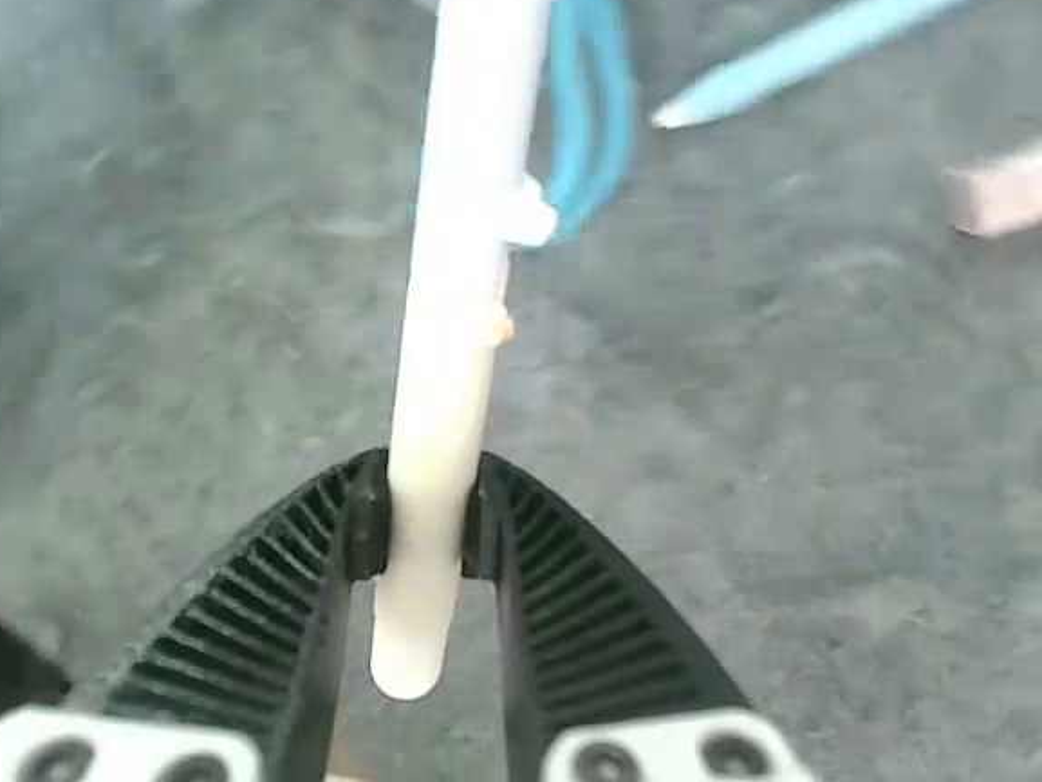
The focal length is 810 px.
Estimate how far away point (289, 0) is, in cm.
19.9
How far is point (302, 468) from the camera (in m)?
0.236
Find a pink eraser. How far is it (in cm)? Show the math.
Pixel: (997, 194)
Edge pixels: (988, 160), (1012, 231)
Size in pixels = sqrt((1012 - 988)^2 + (231 - 160)^2) = 75 px
True size: about 2.0 cm
Depth = focal length * true size / size in pixels = 810 * 2.0 / 75 = 21.6 cm
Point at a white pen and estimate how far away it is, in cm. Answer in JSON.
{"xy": [465, 241], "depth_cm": 11.4}
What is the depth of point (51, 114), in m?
0.206
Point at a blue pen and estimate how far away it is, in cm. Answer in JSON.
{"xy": [826, 42], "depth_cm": 20.3}
